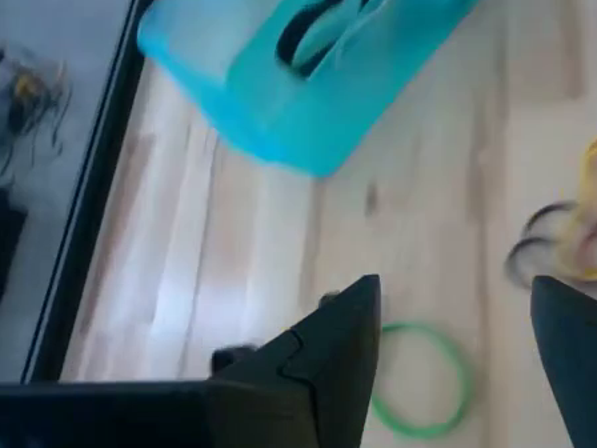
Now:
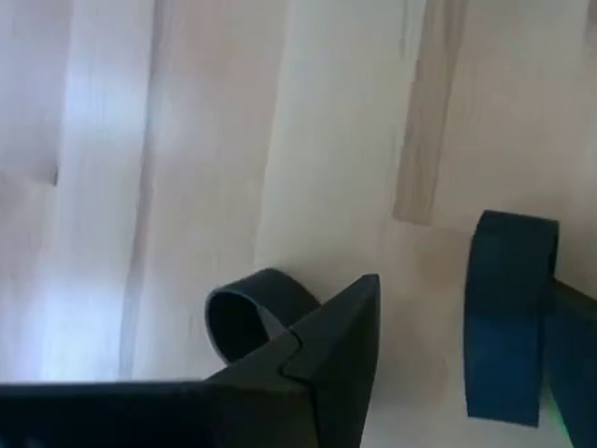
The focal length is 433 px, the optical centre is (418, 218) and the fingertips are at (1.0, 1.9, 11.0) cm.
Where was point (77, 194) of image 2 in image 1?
[160, 327]
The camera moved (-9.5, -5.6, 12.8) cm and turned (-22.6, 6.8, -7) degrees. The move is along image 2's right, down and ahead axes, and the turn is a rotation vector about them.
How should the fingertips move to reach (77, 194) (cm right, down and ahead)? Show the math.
Match in image 1: (160, 327)
Lens distortion: small
Corrected for the turn = (160, 327) rotated by (22.6, -6.8, 7) degrees = (85, 117)
Disparity in y = 117 - 194 = -77 px
Pixels from centre = 117 - 218 = -101 px
Depth = (focal length × move down - pixels from centre × move ahead) / disparity = (433 × (-5.6) - (-101) × 12.8) / (-77) = (-2424.8 - (-1292.8)) / (-77) = -1132 / (-77) = 14.7 cm
Right of the camera = (x - centre x) × depth / focal length = (77 - 418) × 14.7 / 433 = -11.6 cm
Down from the camera = (y - centre y) × depth / focal length = (194 - 218) × 14.7 / 433 = -0.8 cm
From the fingertips = (right, down, depth) - fingertips = (-11.6, -0.8, 14.7) - (1.0, 1.9, 11.0) = (-12.6, -2.7, 3.7) cm
Between the fingers? no
